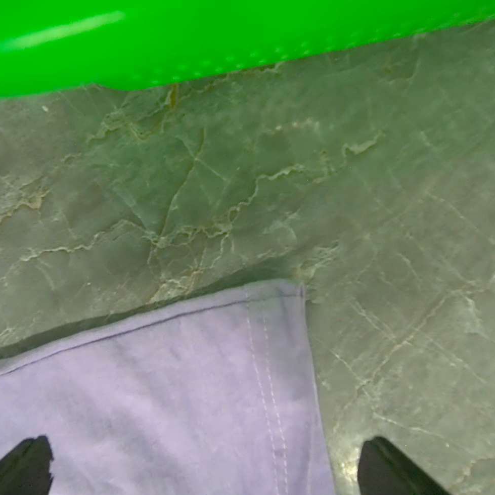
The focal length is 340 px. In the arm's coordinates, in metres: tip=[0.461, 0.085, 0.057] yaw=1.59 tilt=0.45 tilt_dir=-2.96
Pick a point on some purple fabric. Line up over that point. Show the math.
Purple fabric: pixel (172, 405)
Going straight down, the gripper lands at: (215, 393)
Error right in the image: about -0.017 m
Error up in the image: about -0.006 m
Image right, in the arm's axes = (cos(yaw), sin(yaw)) = (cos(1.59), sin(1.59)) = (-0.019, 1.000)
Image up, in the arm's axes = (-sin(yaw), cos(yaw)) = (-1.000, -0.019)
Move = error right * image right + error up * image up = -0.017 * (-0.019, 1.000) + (-0.006) * (-1.000, -0.019) = (0.006, -0.017) m
Goal = tip + move = (0.461, 0.085) + (0.006, -0.017) = (0.467, 0.068) m
Distance to move = sqrt(0.006^2 + (-0.017)^2) = 0.018 m
Lined up before the move (within 0.02 m)? 0.018 < 0.02, so yes
